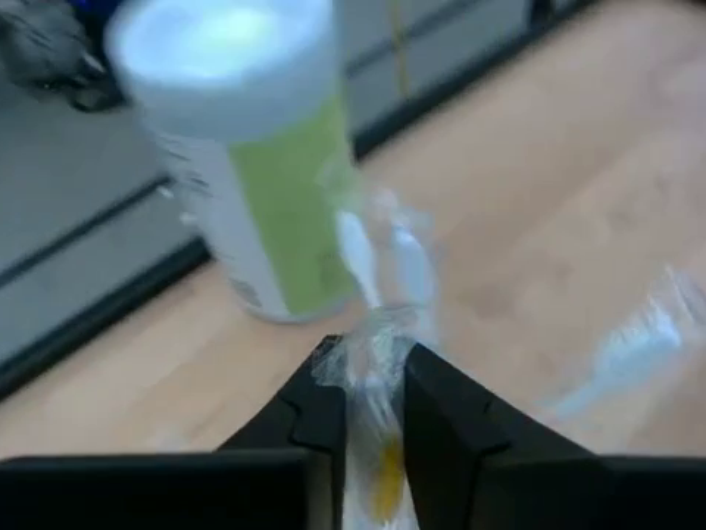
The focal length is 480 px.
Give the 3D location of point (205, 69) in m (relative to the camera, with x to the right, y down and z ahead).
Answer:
(-0.061, -0.080, 0.192)

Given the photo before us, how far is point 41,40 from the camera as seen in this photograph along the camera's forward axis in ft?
7.109

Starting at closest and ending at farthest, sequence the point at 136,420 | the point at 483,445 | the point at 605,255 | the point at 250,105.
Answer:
1. the point at 483,445
2. the point at 250,105
3. the point at 136,420
4. the point at 605,255

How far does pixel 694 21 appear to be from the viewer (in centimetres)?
52.9

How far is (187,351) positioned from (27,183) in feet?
6.209

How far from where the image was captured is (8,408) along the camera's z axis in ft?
1.119

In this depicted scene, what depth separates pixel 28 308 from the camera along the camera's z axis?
146.0cm

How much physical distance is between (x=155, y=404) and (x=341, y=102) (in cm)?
24.6

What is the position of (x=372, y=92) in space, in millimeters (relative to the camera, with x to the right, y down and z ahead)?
(75, -682, 1893)

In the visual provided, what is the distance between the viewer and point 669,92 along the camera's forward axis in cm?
47.1

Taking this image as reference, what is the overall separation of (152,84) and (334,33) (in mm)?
85

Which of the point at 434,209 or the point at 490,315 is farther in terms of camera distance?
the point at 434,209

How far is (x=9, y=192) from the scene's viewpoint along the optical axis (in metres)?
1.781

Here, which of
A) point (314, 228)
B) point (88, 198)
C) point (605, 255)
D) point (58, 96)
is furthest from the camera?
point (58, 96)

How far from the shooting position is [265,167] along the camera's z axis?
0.229 metres

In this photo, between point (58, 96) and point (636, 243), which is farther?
point (58, 96)

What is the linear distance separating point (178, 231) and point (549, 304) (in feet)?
4.724

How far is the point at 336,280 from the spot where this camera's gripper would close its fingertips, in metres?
0.224

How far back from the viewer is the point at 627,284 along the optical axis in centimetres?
35.9

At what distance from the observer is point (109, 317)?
365 millimetres

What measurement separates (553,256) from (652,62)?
0.274 metres

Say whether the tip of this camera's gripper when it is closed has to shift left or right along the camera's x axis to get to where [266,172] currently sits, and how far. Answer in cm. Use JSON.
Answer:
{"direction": "left", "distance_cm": 4.6}

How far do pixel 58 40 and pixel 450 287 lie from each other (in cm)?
254.9

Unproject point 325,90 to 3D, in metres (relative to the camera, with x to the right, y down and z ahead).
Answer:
(-0.013, -0.081, 0.223)

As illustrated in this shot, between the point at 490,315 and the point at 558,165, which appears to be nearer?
the point at 490,315

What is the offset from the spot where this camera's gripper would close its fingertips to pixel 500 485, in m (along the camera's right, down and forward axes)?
(0.014, 0.005, -0.054)

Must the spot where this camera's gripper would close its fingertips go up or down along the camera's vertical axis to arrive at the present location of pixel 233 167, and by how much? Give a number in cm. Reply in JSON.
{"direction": "up", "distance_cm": 6.7}
